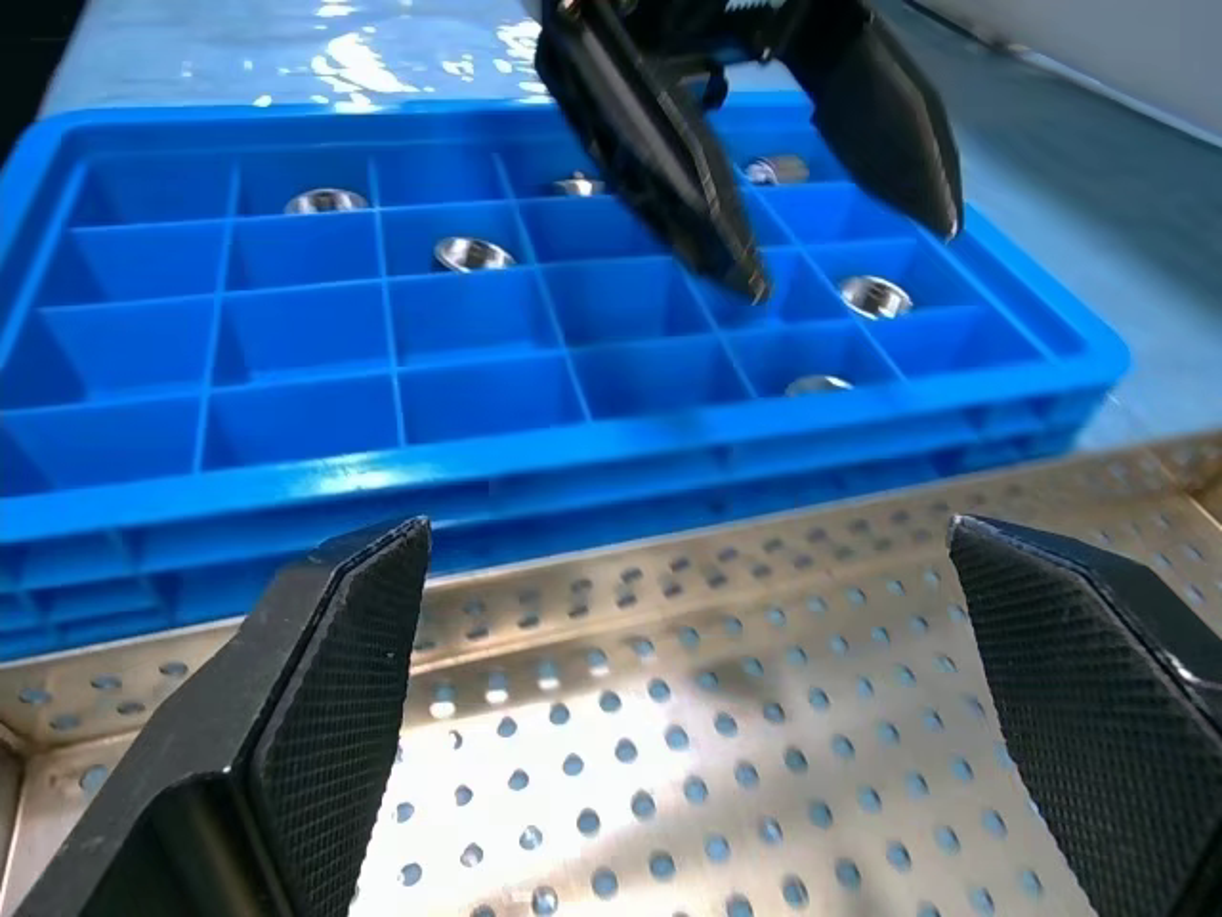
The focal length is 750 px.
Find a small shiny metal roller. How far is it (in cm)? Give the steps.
Location: (461, 253)
Edges: (434, 255), (510, 255)
Size in the image = 510 - 434 = 76 px
Physical size ≈ 3.1 cm
Distance from the camera = focal length · physical size / size in the image = 750 · 3.1 / 76 = 30.6 cm
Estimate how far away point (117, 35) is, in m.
0.505
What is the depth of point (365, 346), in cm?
28.3
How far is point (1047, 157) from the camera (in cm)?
49.8
